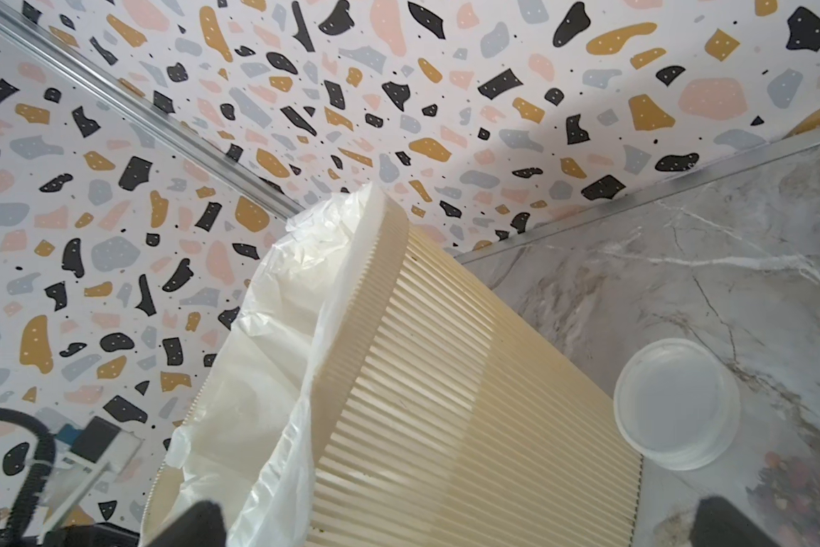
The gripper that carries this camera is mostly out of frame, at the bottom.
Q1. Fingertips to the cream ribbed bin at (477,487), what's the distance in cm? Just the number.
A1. 20.9

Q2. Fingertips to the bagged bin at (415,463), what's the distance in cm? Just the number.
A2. 17.7

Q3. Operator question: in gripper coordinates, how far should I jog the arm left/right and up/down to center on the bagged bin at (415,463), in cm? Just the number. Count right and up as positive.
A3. [-2.6, -12.5]

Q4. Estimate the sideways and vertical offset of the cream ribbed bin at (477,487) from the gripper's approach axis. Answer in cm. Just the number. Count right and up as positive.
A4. [0.9, -15.8]

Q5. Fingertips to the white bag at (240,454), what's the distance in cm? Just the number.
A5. 37.4

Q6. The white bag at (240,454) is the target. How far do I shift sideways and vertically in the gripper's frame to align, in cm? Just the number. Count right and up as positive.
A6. [-18.7, -23.3]

